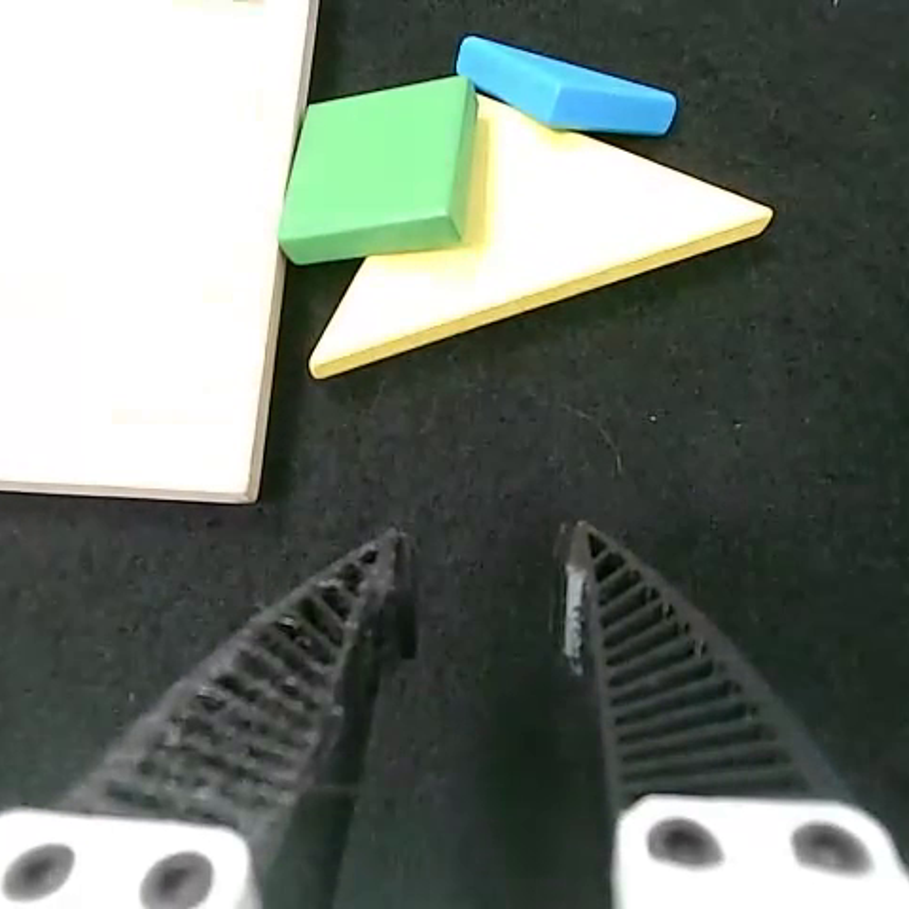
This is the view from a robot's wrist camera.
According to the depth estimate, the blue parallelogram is 17 centimeters from the camera.
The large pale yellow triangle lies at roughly 17 centimeters from the camera.
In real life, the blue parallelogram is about 5 centimeters long.
